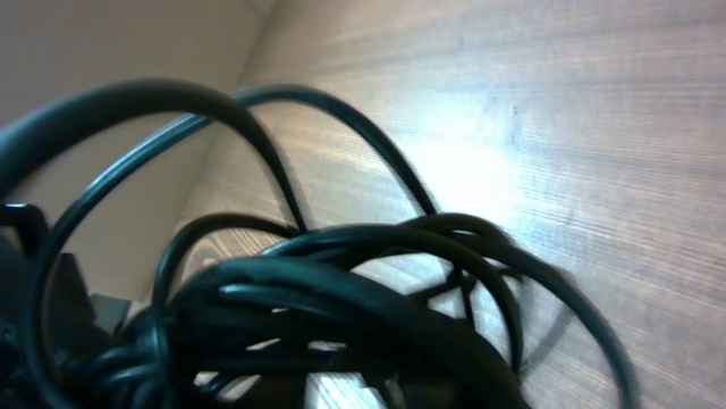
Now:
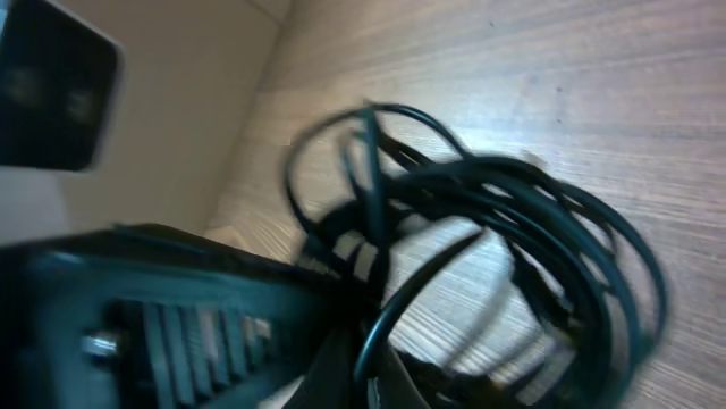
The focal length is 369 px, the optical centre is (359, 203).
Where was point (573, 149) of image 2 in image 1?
[523, 165]
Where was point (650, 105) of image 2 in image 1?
[589, 130]
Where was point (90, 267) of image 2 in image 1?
moved
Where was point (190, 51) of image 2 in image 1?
[171, 40]
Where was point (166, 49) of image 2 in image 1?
[146, 36]
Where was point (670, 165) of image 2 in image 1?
[601, 186]
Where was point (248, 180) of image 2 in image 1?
[225, 172]
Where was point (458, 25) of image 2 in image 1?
[432, 39]
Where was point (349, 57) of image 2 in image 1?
[329, 59]
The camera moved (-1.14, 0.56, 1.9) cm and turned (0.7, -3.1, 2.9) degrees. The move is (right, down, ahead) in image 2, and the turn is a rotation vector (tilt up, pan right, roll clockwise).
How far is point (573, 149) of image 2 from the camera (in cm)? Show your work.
Same point in image 1: (523, 165)
Lens distortion: small
Corrected for the turn = (523, 165) rotated by (-0.7, 3.1, -2.9) degrees = (545, 160)
Parallax in x = 545 − 573 = -28 px
Pixels from centre = 545 − 359 = 186 px
Depth = (focal length × move right − pixels from centre × move ahead) ÷ parallax = (369 × (-1.14) − 186 × 1.9) ÷ (-28) = (-420.66 − 353.4) ÷ (-28) = -774.06 ÷ (-28) = 27.6 cm
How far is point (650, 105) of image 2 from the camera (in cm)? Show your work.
Same point in image 1: (589, 130)
Lens distortion: small
Corrected for the turn = (589, 130) rotated by (-0.7, 3.1, -2.9) degrees = (613, 120)
Parallax in x = 613 − 650 = -37 px
Pixels from centre = 613 − 359 = 254 px
Depth = (focal length × move right − pixels from centre × move ahead) ÷ parallax = (369 × (-1.14) − 254 × 1.9) ÷ (-37) = (-420.66 − 482.6) ÷ (-37) = -903.26 ÷ (-37) = 24.4 cm
